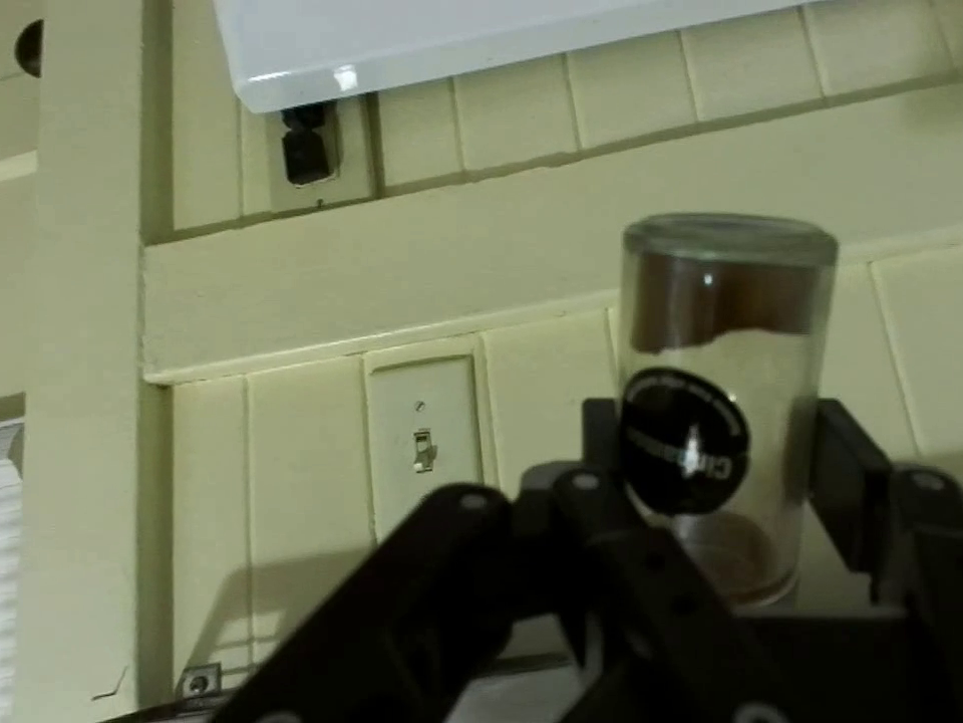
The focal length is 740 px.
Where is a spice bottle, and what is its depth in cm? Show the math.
Position in the image: (729, 372)
Endpoints: (620, 395), (812, 419)
Apparent size = √((812 − 620)² + (419 − 395)²) = 193 px
Physical size ≈ 3.8 cm
Distance from the camera = focal length × physical size / apparent size = 740 × 3.8 / 193 = 14.6 cm
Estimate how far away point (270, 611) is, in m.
0.458
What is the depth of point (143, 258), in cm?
51.7
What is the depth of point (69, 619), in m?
0.457
